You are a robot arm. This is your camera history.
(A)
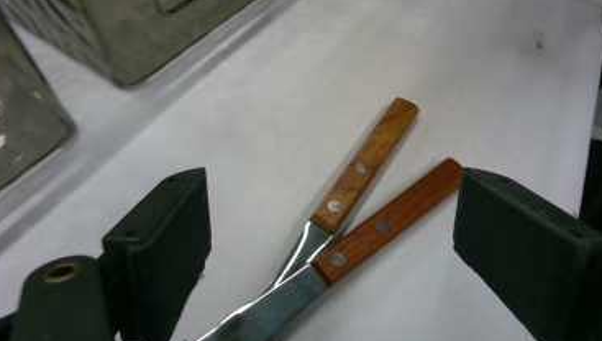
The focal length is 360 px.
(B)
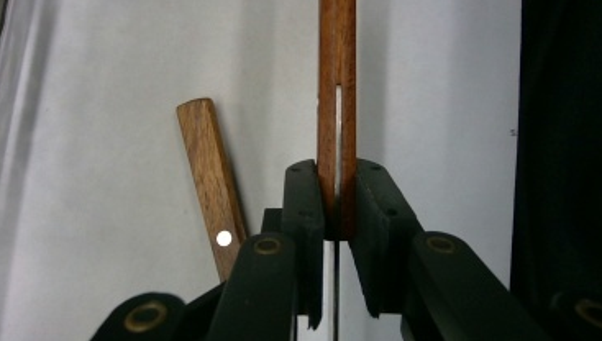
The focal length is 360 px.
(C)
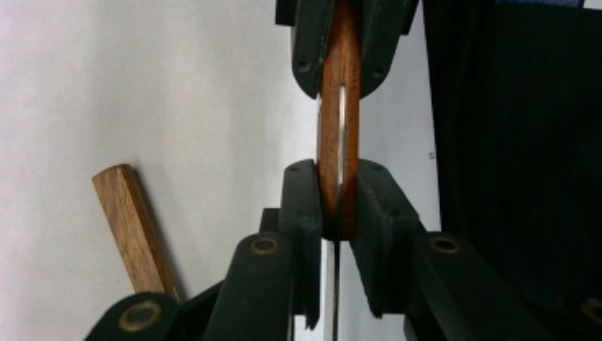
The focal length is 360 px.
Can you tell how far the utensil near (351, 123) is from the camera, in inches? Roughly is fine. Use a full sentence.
From the viewpoint of this photo, the utensil near (351, 123) is 3 inches away.
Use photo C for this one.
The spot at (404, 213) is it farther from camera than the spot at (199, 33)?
No
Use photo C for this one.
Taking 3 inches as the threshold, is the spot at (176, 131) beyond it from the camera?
Yes
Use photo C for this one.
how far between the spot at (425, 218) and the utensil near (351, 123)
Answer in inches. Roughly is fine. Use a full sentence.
As the crow flies, the spot at (425, 218) to the utensil near (351, 123) is 3 inches.
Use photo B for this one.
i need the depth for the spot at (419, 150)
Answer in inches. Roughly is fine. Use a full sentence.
The spot at (419, 150) appears at a camera distance of 6 inches.
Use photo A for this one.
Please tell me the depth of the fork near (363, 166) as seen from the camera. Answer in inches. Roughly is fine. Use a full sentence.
The estimated depth of the fork near (363, 166) from the camera is 7 inches.
